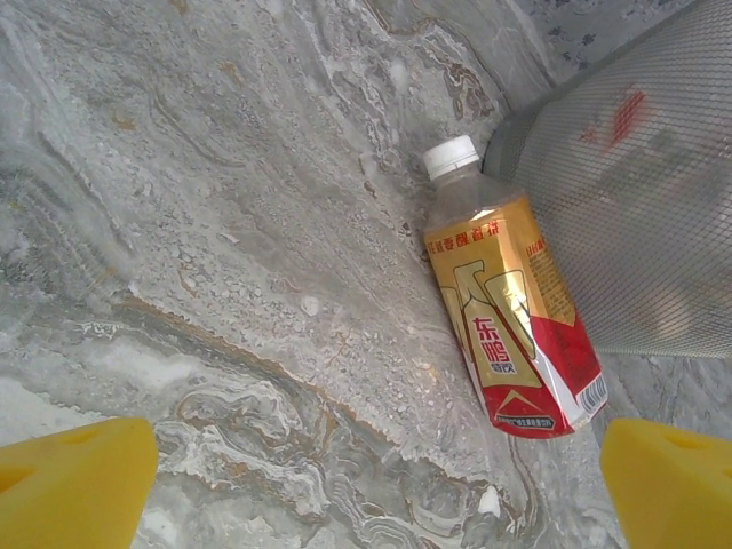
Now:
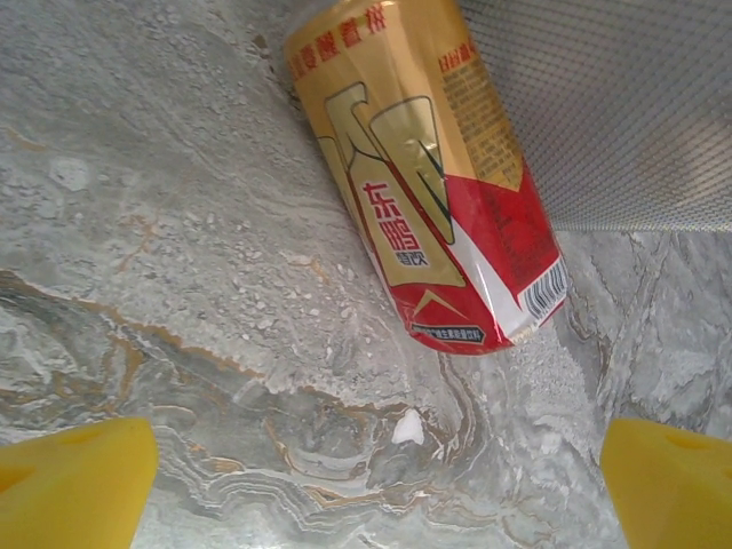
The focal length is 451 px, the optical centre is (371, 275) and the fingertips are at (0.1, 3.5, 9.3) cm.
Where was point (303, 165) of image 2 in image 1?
[427, 302]
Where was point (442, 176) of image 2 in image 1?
[528, 316]
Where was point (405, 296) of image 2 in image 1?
[494, 394]
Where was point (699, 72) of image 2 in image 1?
[677, 259]
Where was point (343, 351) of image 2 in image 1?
[447, 434]
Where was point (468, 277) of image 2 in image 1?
[543, 381]
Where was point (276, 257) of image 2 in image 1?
[410, 363]
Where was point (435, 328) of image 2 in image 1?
[516, 418]
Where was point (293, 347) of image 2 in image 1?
[417, 427]
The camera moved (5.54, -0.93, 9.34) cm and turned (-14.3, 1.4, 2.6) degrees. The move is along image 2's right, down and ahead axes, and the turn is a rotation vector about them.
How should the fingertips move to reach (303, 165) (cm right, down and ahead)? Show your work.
Match in image 1: (427, 302)
Lens distortion: small
Corrected for the turn = (427, 302) rotated by (14.3, -1.4, -2.6) degrees = (415, 186)
Shift in x = 415 - 303 = 112 px
Pixels from centre = 415 - 371 = 44 px
Depth = (focal length * move right - pixels from centre * move ahead) / shift = (451 * 5.54 - 44 * 9.34) / 112 = (2498.54 - 410.96) / 112 = 2087.58 / 112 = 18.6 cm
Right of the camera = (x - centre x) * depth / focal length = (303 - 371) * 18.6 / 451 = -2.8 cm
Down from the camera = (y - centre y) * depth / focal length = (165 - 275) * 18.6 / 451 = -4.5 cm
From the fingertips = (right, down, depth) - fingertips = (-2.8, -4.5, 18.6) - (0.1, 3.5, 9.3) = (-2.9, -8.0, 9.3) cm
Would the fingertips close on that exact spot? no
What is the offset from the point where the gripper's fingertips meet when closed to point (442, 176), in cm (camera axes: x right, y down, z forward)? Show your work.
Match in image 1: (528, 316)
Lens distortion: small
Corrected for the turn = (528, 316) rotated by (14.3, -1.4, -2.6) degrees = (516, 196)
Shift in x = 516 - 442 = 74 px
Pixels from centre = 516 - 371 = 145 px
Depth = (focal length * move right - pixels from centre * move ahead) / shift = (451 * 5.54 - 145 * 9.34) / 74 = (2498.54 - 1354.3) / 74 = 1144.24 / 74 = 15.5 cm
Right of the camera = (x - centre x) * depth / focal length = (442 - 371) * 15.5 / 451 = 2.4 cm
Down from the camera = (y - centre y) * depth / focal length = (176 - 275) * 15.5 / 451 = -3.4 cm
From the fingertips = (right, down, depth) - fingertips = (2.4, -3.4, 15.5) - (0.1, 3.5, 9.3) = (2.3, -6.9, 6.2) cm
Would the fingertips close on that exact spot? no
